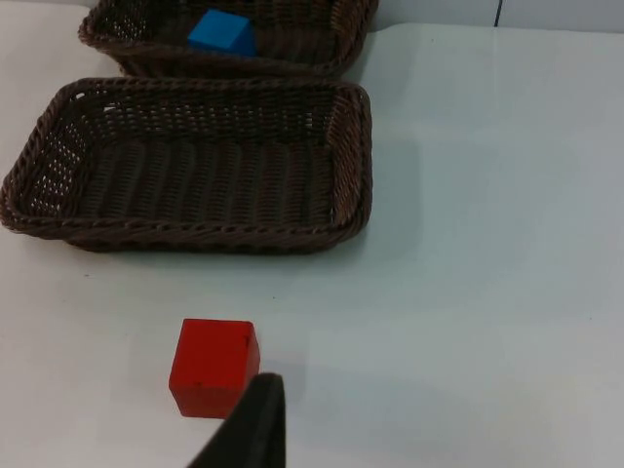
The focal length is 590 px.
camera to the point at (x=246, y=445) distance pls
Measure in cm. 8.6
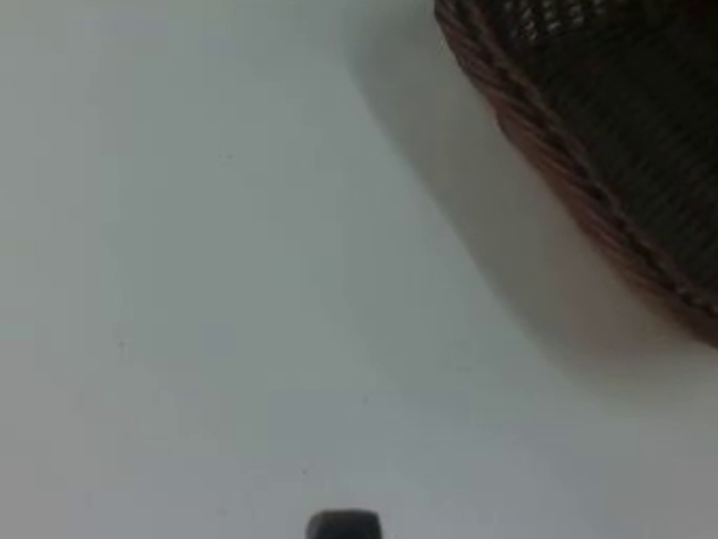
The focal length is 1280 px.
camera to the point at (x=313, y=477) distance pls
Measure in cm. 43.5
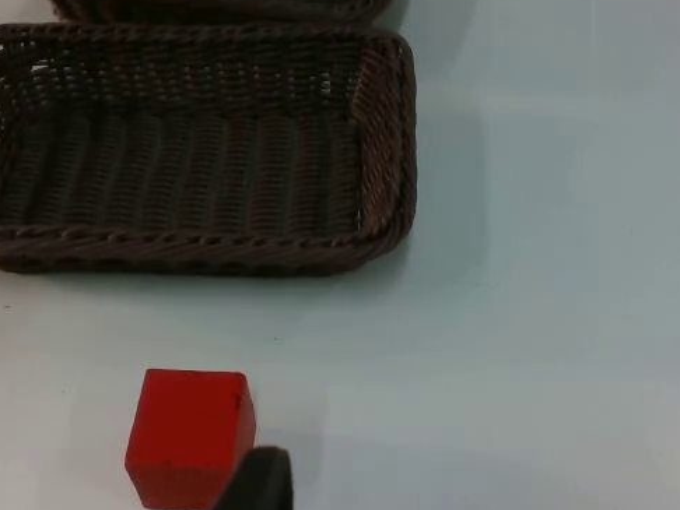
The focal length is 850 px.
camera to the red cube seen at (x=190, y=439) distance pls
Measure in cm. 37.5
